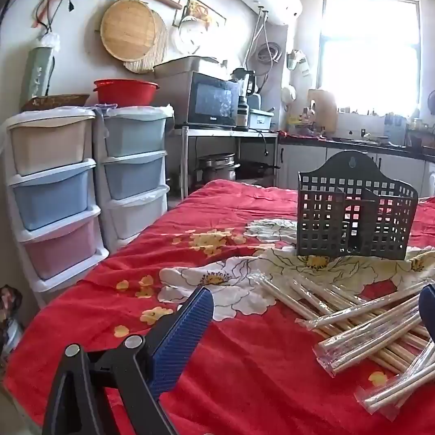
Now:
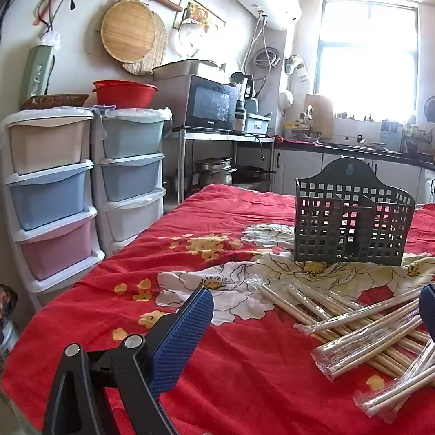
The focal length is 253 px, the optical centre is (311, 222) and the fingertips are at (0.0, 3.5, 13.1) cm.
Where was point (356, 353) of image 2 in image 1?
[359, 348]
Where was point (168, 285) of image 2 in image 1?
[170, 282]
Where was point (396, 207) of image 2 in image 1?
[399, 201]
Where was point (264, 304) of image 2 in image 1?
[266, 299]
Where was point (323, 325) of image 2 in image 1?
[325, 320]
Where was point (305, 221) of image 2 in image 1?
[307, 215]
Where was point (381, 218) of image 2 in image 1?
[384, 211]
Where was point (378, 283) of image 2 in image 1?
[381, 277]
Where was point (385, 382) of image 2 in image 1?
[387, 378]
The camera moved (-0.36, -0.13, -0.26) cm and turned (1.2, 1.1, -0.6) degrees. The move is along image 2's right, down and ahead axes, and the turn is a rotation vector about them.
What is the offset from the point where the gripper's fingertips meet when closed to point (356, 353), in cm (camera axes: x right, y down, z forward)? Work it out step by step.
Same point in image 1: (359, 348)
Lens distortion: too large to triangulate
Estimated depth ≈ 19.3 cm
Right of the camera ≈ 3.9 cm
Down from the camera ≈ 11.3 cm
Offset = (right, down, depth) − fingertips = (3.9, 11.3, 19.3) − (0.0, 3.5, 13.1) = (3.9, 7.8, 6.2) cm
Would the fingertips close on that exact spot? no
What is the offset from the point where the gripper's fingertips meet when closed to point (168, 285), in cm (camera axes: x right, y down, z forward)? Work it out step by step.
Same point in image 1: (170, 282)
Lens distortion: too large to triangulate
Estimated depth ≈ 25.9 cm
Right of the camera ≈ -17.1 cm
Down from the camera ≈ 7.6 cm
Offset = (right, down, depth) − fingertips = (-17.1, 7.6, 25.9) − (0.0, 3.5, 13.1) = (-17.1, 4.1, 12.8) cm
Would the fingertips close on that exact spot? no
